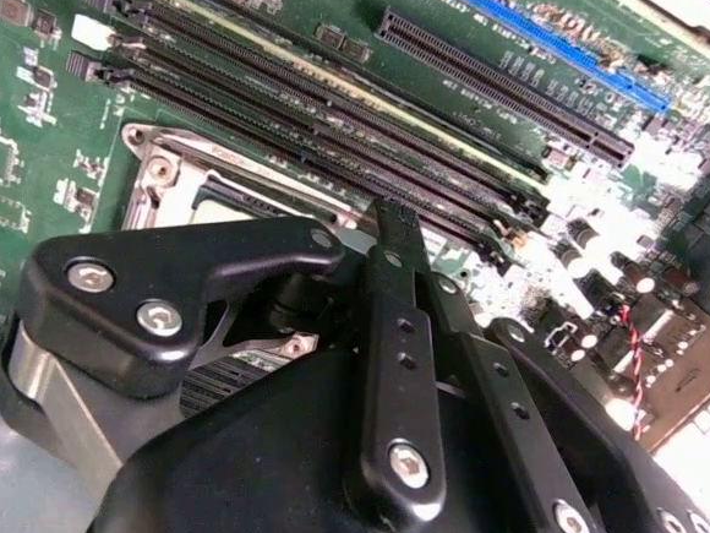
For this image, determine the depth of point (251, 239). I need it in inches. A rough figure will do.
4 inches
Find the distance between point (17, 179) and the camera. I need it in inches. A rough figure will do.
7 inches
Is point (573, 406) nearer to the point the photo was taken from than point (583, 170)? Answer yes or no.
yes
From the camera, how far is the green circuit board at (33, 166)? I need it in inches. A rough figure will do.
7 inches
